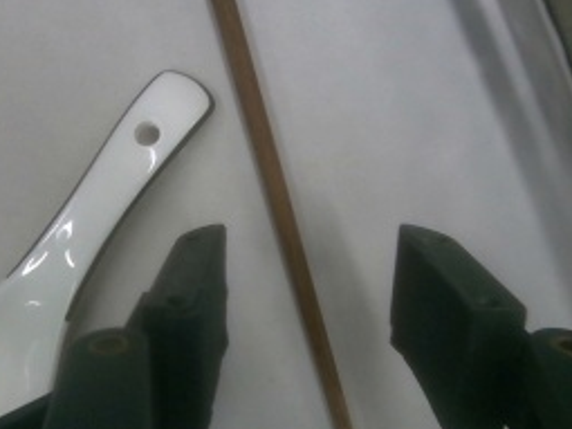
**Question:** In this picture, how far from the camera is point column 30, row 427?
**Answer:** 63 mm.

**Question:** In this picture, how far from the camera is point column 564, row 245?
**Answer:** 139 mm.

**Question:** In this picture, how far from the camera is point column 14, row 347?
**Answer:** 117 mm.

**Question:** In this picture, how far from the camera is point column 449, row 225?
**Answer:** 137 mm.

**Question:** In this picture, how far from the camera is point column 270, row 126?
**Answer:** 133 mm.

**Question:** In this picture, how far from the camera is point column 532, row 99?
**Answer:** 138 mm.

